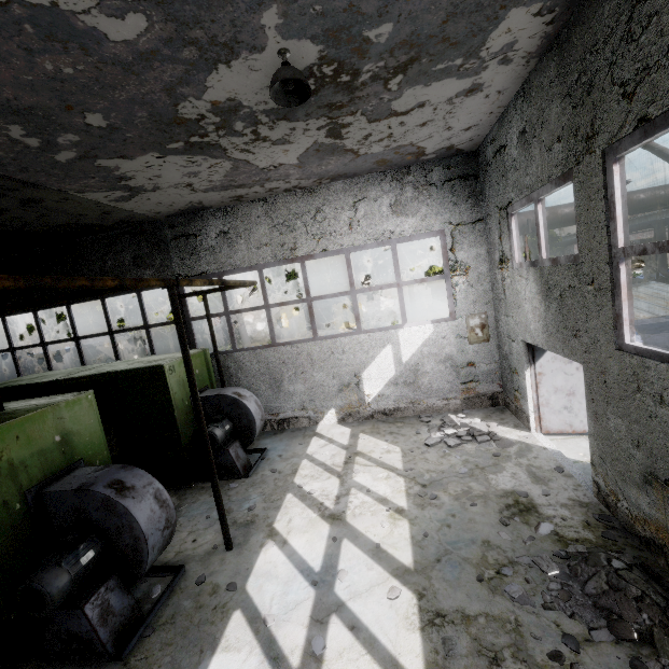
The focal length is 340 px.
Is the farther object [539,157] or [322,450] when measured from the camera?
[322,450]

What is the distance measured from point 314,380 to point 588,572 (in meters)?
7.40

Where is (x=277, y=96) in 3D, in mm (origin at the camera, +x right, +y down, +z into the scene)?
(-730, -3047, 4401)

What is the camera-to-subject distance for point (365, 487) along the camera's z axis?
6.93 meters

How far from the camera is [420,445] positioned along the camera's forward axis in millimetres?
8264

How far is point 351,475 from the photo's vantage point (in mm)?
7453

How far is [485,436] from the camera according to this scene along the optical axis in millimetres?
7969

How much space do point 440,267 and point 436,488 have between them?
10.6m

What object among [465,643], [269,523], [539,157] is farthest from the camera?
[269,523]

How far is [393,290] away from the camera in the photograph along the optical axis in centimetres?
3191

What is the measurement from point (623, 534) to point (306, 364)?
762cm

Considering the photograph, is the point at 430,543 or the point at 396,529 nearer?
the point at 430,543

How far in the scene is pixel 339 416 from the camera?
412 inches

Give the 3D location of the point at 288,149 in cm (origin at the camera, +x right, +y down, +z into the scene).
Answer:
(-93, -373, 692)

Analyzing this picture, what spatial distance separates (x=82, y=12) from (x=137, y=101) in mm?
1468

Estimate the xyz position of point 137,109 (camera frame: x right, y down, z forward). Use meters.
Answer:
(-2.76, -3.15, 4.81)

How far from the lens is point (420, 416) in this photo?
981 cm

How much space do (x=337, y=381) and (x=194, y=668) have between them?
23.0ft

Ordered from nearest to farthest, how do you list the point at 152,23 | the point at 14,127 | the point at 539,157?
the point at 152,23 < the point at 14,127 < the point at 539,157

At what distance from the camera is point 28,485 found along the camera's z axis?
15.3 feet

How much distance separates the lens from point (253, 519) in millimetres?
6492

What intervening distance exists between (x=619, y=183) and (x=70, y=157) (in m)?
8.13

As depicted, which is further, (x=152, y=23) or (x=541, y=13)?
(x=541, y=13)
